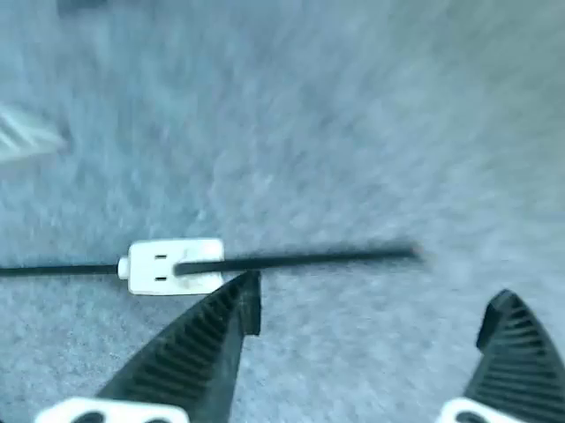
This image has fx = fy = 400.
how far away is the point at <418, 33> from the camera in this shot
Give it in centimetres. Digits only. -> 23.4
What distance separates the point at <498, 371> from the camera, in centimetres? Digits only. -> 8.5
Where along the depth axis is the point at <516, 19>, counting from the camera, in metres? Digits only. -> 0.238
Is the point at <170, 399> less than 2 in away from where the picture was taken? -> no
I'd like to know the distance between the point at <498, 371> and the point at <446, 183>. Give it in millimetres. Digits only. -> 176
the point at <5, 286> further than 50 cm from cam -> no
